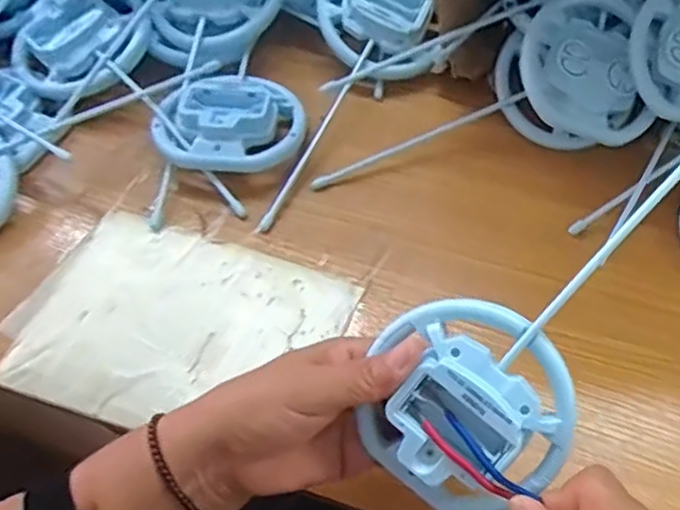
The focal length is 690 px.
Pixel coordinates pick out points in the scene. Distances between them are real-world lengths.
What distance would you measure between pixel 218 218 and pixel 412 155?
0.146 meters

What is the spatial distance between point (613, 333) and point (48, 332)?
35.6 centimetres

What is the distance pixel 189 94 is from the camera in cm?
55.0

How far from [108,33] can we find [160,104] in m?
0.079

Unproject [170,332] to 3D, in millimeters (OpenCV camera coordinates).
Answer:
(-101, 50, 459)

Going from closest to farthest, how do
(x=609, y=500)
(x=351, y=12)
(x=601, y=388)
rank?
(x=609, y=500) < (x=601, y=388) < (x=351, y=12)

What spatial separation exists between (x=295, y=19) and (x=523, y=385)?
0.392 metres

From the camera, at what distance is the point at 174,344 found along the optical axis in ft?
1.489

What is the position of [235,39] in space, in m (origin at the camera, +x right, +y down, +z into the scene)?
(-0.075, -0.166, 0.580)

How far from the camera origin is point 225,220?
515mm

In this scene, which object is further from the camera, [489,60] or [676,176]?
[489,60]

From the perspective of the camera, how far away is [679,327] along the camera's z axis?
40.9cm

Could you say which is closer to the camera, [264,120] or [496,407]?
[496,407]

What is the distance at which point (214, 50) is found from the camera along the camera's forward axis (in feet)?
1.911

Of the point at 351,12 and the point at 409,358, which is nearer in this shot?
the point at 409,358

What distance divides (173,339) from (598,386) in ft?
0.868

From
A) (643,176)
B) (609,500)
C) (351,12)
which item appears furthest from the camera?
(351,12)

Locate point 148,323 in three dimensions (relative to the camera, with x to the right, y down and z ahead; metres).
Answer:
(-0.116, 0.045, 0.466)

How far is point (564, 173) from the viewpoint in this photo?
19.92 inches

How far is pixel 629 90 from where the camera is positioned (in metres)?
0.452

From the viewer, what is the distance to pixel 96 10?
0.597 metres

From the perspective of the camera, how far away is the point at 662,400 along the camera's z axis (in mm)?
383

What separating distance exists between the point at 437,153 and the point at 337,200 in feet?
0.272
